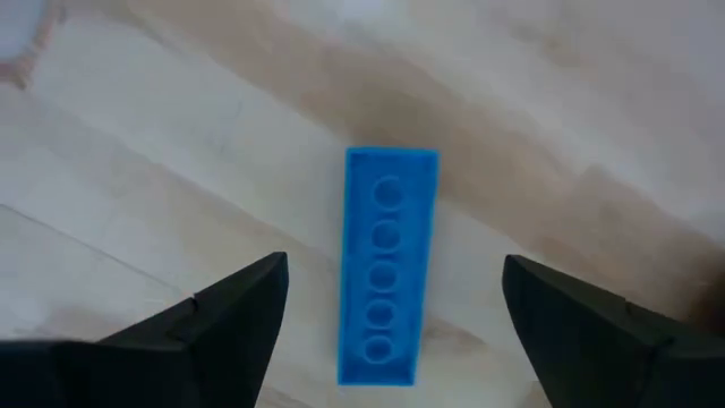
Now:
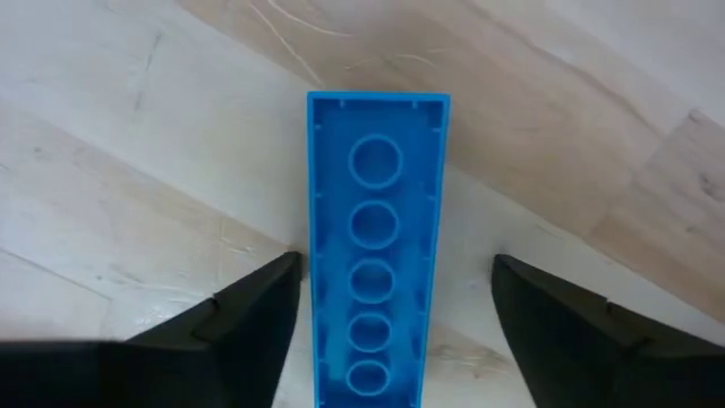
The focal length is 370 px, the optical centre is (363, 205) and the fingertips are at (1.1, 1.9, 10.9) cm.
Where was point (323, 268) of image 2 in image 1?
[350, 267]
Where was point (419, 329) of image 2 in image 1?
[415, 313]
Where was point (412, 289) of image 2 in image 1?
[411, 284]
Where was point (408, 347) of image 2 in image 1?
[407, 327]
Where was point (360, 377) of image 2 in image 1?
[371, 350]
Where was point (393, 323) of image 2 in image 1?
[397, 308]
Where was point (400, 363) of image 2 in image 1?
[401, 339]
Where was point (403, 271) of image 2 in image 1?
[405, 271]
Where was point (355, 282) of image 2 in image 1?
[371, 277]
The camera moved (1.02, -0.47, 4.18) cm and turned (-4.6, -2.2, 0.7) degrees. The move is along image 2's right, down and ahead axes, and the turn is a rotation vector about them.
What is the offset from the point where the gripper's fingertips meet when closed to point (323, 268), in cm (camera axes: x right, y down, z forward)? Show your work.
Match in image 1: (350, 267)
Lens distortion: small
Without the rotation = (350, 267) rotated by (4.6, 2.2, -0.7) degrees = (365, 237)
Shift in x = 365 - 323 = 42 px
Pixels from centre = 365 - 363 = 2 px
Depth = (focal length * move right - pixels from centre * move ahead) / shift = (370 * 1.02 - 2 * 4.18) / 42 = (377.4 - 8.36) / 42 = 369.04 / 42 = 8.8 cm
Right of the camera = (x - centre x) * depth / focal length = (323 - 363) * 8.8 / 370 = -1.0 cm
Down from the camera = (y - centre y) * depth / focal length = (268 - 205) * 8.8 / 370 = 1.5 cm
Offset = (right, down, depth) - fingertips = (-1.0, 1.5, 8.8) - (1.1, 1.9, 10.9) = (-2.1, -0.4, -2.1) cm
Would closing now pinch that exact spot? maybe
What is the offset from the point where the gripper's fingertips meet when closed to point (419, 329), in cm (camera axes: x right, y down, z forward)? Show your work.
Match in image 1: (415, 313)
Lens distortion: small
Without the rotation = (415, 313) rotated by (4.6, 2.2, -0.7) degrees = (430, 281)
Shift in y = 281 - 329 = -48 px
Pixels from centre = 281 - 205 = 76 px
Depth = (focal length * move down - pixels from centre * move ahead) / shift = (370 * (-0.47) - 76 * 4.18) / (-48) = (-173.9 - 317.68) / (-48) = -491.58 / (-48) = 10.2 cm
Right of the camera = (x - centre x) * depth / focal length = (419 - 363) * 10.2 / 370 = 1.5 cm
Down from the camera = (y - centre y) * depth / focal length = (329 - 205) * 10.2 / 370 = 3.4 cm
Offset = (right, down, depth) - fingertips = (1.5, 3.4, 10.2) - (1.1, 1.9, 10.9) = (0.4, 1.5, -0.7) cm
Would closing now pinch that exact spot? maybe
